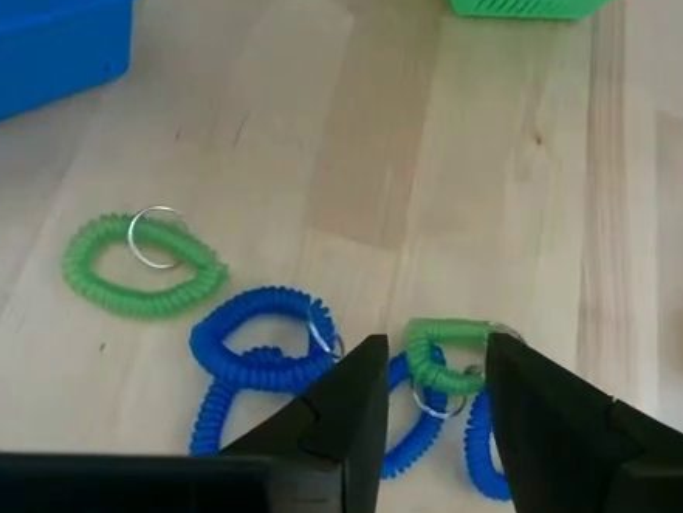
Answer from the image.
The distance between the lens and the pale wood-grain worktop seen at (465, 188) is 10.1in.
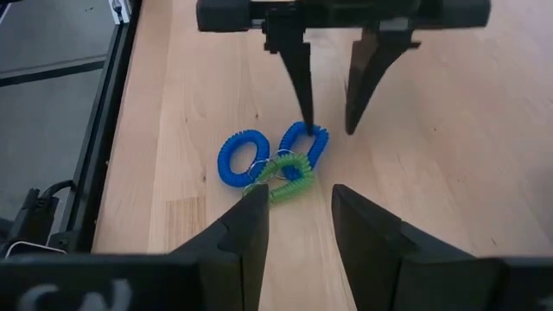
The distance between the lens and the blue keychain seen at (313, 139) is 9.4in.
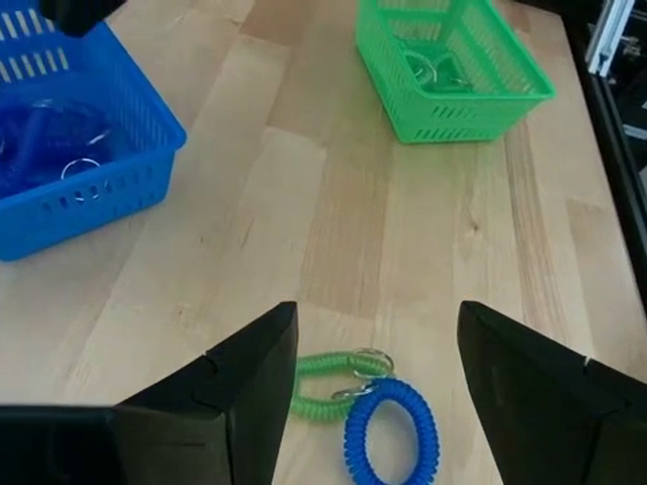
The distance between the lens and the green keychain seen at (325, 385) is 9.1in.
